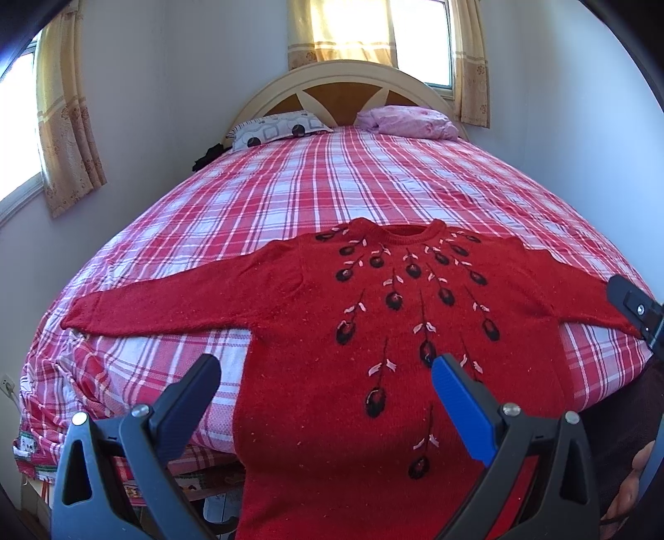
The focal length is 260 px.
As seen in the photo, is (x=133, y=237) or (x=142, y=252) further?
(x=133, y=237)

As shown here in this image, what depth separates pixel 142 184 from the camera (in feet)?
4.495

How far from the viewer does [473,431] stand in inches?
2.61

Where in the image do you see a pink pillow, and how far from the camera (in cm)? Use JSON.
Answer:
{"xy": [410, 121], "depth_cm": 120.5}

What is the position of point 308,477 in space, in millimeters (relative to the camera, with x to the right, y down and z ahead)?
(-13, 172, 177)

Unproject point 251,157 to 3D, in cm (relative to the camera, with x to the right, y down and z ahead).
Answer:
(-33.2, -57.4, 102.8)

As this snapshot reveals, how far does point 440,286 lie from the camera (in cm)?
29.5

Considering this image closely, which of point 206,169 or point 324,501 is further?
point 206,169

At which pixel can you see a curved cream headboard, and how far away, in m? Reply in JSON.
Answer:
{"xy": [344, 79], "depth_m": 1.385}

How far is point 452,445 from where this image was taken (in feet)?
0.563

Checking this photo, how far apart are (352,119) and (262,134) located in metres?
0.740

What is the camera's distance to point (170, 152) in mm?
1642

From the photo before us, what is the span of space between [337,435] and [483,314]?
208mm

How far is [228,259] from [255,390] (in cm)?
23.8

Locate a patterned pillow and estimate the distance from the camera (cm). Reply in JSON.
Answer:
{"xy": [278, 131], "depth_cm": 127.8}

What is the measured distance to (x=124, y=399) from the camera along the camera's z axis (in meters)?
0.207

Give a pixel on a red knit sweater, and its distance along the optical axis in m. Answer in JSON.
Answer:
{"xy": [385, 324], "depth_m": 0.265}

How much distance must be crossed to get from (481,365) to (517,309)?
0.344ft

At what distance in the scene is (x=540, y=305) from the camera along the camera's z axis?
239 millimetres

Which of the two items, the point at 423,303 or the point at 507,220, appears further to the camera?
the point at 507,220

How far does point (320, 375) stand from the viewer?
0.227 meters
